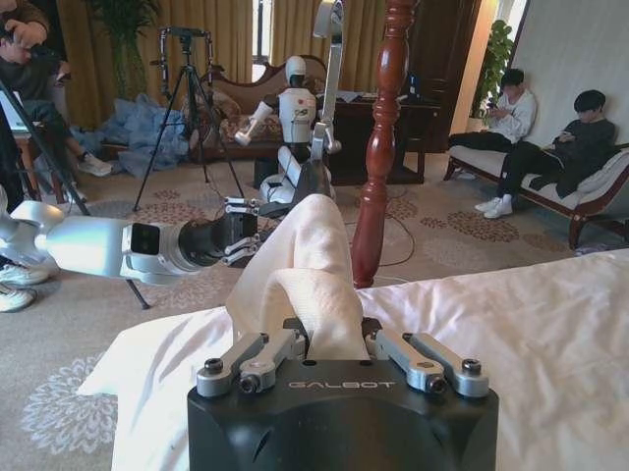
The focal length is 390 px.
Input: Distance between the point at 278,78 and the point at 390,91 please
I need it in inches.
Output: Approximately 152 in.
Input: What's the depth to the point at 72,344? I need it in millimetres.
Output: It's 1589 mm away.
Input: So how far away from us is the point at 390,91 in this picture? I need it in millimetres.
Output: About 1029 mm.
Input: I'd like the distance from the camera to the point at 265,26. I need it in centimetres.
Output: Estimated at 462 cm.
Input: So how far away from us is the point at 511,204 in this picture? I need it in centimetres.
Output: Roughly 333 cm.
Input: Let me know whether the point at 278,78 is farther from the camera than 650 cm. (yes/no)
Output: No
